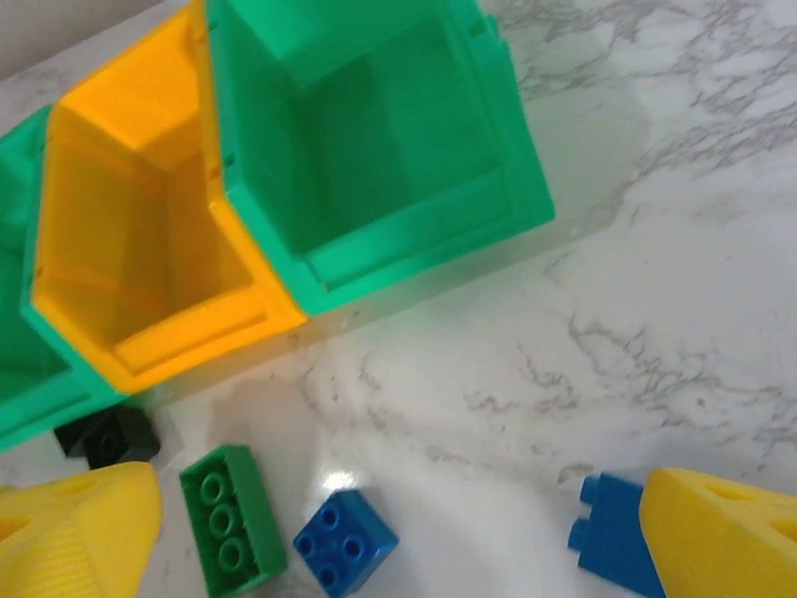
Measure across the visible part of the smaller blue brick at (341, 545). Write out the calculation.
Actual size ≈ 3.5 cm
Edge pixels: (314, 573), (375, 512)
Size in pixels = sqrt((375 - 314)^2 + (573 - 512)^2) = 86 px
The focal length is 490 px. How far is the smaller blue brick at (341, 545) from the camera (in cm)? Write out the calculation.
Distance = focal length * actual size / size in pixels = 490 * 3.5 / 86 = 19.9 cm
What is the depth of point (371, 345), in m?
0.247
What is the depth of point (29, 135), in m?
0.300
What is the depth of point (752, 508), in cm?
7.3
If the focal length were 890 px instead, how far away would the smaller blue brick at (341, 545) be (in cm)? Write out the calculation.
Distance = focal length * actual size / size in pixels = 890 * 3.5 / 86 = 36.2 cm
